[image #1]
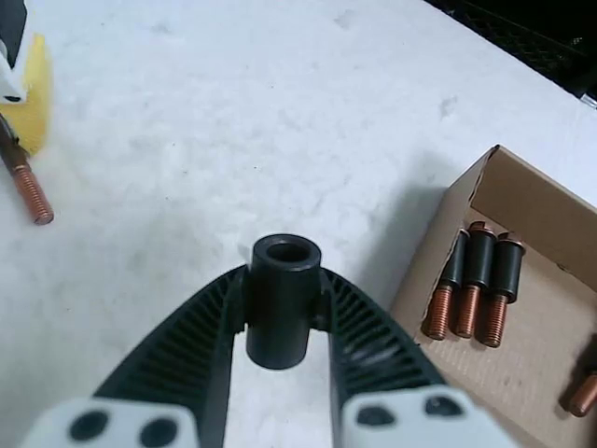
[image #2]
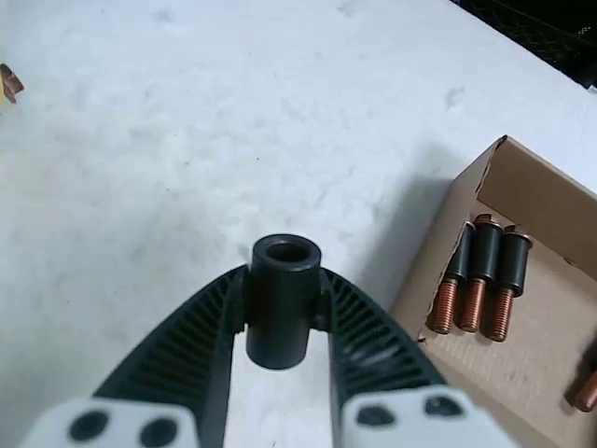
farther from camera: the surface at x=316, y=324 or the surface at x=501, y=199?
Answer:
the surface at x=501, y=199
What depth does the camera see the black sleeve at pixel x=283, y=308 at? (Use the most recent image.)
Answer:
roughly 123 millimetres
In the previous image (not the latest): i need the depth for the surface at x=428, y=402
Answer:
roughly 79 millimetres
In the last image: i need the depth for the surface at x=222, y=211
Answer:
roughly 225 millimetres
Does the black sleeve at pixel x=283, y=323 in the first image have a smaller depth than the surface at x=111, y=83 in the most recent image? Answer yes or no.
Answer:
yes
